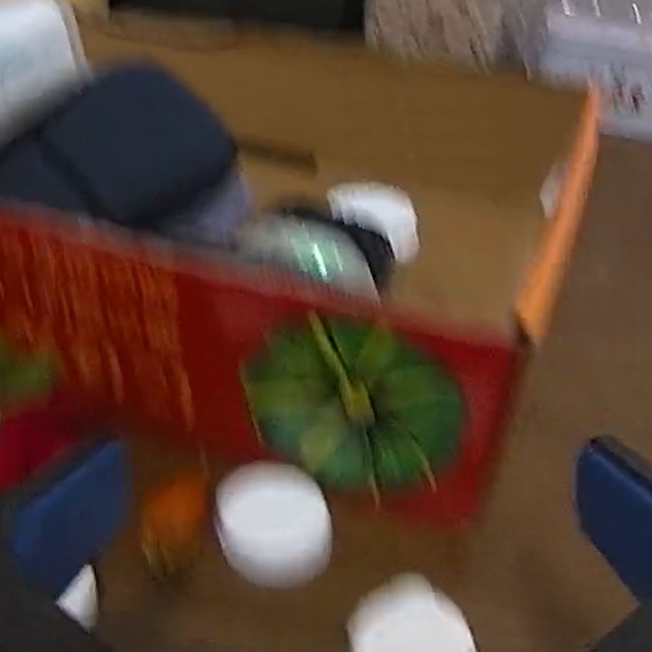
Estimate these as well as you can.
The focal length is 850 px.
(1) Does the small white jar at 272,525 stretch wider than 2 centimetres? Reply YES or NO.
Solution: YES.
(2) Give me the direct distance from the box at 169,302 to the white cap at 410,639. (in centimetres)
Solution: 10.3
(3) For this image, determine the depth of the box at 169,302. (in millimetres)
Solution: 216
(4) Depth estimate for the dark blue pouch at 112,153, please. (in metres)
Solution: 0.309
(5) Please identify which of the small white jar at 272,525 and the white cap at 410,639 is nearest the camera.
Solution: white cap
